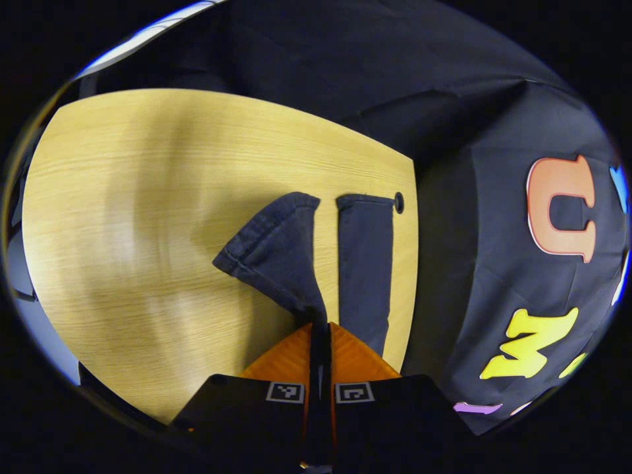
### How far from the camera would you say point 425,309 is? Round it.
60 cm

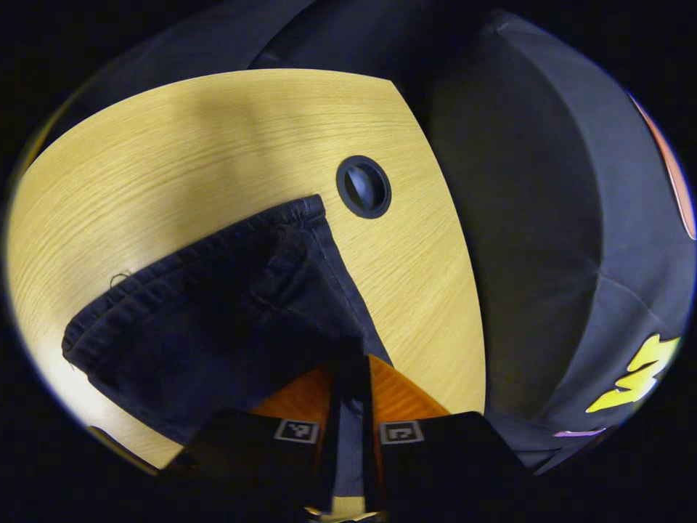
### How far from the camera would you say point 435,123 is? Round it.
24 cm

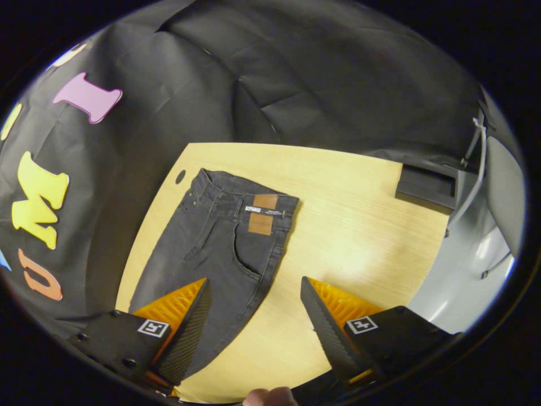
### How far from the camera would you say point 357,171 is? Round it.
22 cm

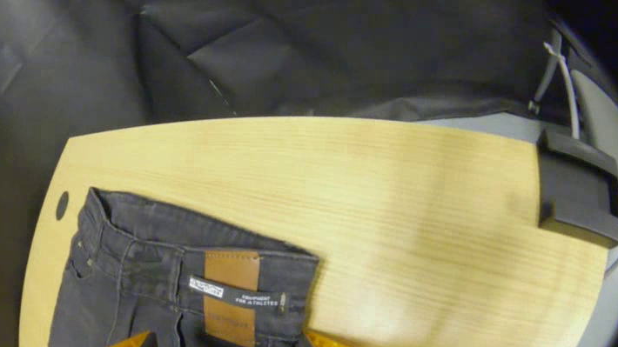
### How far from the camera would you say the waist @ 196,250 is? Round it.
17 cm

